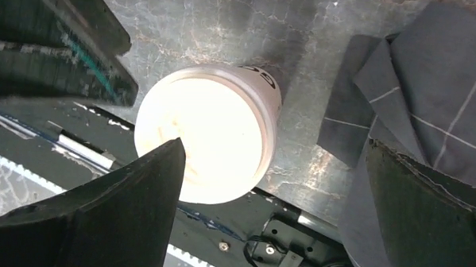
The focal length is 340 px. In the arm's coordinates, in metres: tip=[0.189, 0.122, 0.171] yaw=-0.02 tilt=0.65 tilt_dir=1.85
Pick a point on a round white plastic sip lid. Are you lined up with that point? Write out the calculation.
Round white plastic sip lid: pixel (199, 108)
Spot straight below the gripper: (317, 78)
Offset right in the image ≈ -0.057 m
Offset up in the image ≈ 0.001 m
Image right, in the arm's axes = (cos(yaw), sin(yaw)) = (cos(-0.02), sin(-0.02)) = (1.000, -0.020)
Image up, in the arm's axes = (-sin(yaw), cos(yaw)) = (0.020, 1.000)
Move = offset right · image right + offset up · image up = -0.057 · (1.000, -0.020) + 0.001 · (0.020, 1.000) = (-0.057, 0.002) m
Goal = tip + move = (0.189, 0.122) + (-0.057, 0.002) = (0.132, 0.124) m
Length of the move = √((-0.057)² + 0.002²) = 0.057 m
Lined up (within 0.02 m)? 0.057 ≥ 0.02, so no
